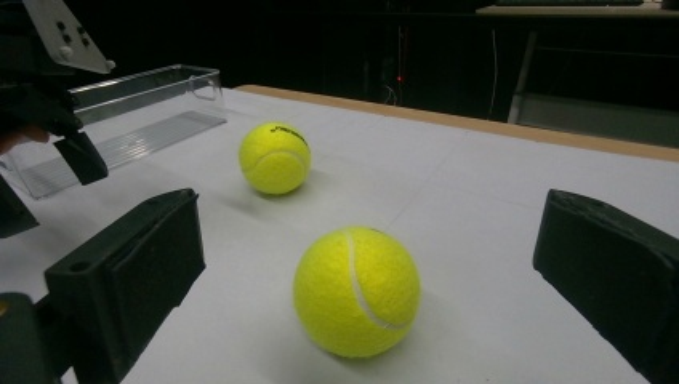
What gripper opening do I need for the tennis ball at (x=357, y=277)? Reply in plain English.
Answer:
Somewhere near 6.1 centimetres.
